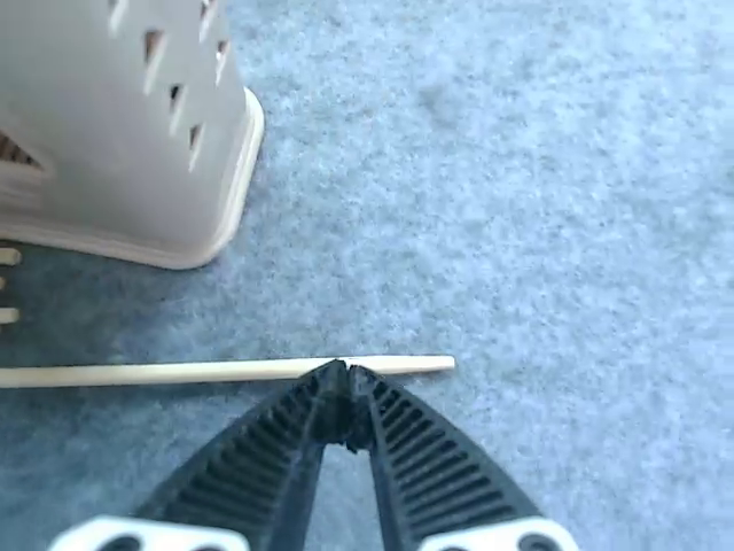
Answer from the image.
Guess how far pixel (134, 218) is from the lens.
Maybe 142 millimeters.
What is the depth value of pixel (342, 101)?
It's 192 millimeters away.
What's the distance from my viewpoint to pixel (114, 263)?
Its depth is about 169 millimeters.
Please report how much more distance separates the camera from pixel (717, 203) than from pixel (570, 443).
Around 29 millimeters deeper.
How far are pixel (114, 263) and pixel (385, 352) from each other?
My estimate is 93 millimeters.
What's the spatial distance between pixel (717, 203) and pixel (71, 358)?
I get 226 millimeters.
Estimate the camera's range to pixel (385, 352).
166 millimeters or so.
